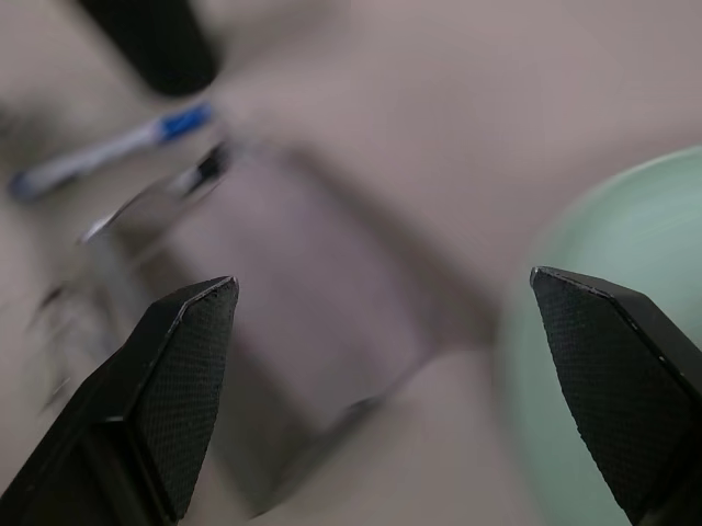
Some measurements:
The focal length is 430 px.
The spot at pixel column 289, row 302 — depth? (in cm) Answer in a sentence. The distance between the lens and the spot at pixel column 289, row 302 is 20.1 centimetres.
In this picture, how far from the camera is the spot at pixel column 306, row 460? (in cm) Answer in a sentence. In camera coordinates, the spot at pixel column 306, row 460 has a depth of 16.9 centimetres.
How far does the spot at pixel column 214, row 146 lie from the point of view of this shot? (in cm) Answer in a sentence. From where the picture was taken, the spot at pixel column 214, row 146 is about 25.2 centimetres away.
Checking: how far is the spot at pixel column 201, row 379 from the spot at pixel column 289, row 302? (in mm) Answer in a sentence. distance from the spot at pixel column 201, row 379 to the spot at pixel column 289, row 302 is roughly 123 millimetres
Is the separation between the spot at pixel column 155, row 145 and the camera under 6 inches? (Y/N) N
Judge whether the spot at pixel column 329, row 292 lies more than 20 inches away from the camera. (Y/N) N
